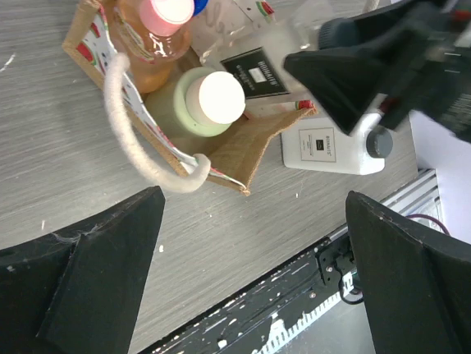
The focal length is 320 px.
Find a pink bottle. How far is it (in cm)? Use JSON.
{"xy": [153, 11], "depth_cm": 21.3}
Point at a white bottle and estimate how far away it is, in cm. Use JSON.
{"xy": [316, 144], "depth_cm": 45.1}
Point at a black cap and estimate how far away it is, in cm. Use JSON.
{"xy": [379, 142], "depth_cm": 37.9}
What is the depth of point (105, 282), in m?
0.093
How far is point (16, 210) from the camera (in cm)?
33.6
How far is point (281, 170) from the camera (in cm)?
52.4
